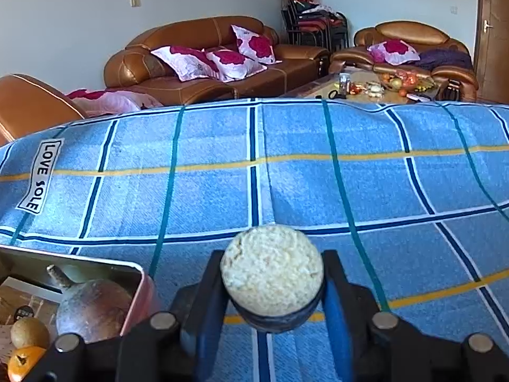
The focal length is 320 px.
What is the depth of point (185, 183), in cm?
29.1
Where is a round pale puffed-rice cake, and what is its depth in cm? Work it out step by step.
Position in the image: (272, 268)
Opposite edges: (223, 281), (321, 260)
Apparent size = sqrt((321 - 223)^2 + (281 - 260)^2) = 100 px
True size ≈ 3.2 cm
Depth = focal length * true size / apparent size = 320 * 3.2 / 100 = 10.2 cm
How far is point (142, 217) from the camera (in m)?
0.266
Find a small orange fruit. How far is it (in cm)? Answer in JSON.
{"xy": [22, 358], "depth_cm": 10.6}
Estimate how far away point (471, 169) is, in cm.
30.1
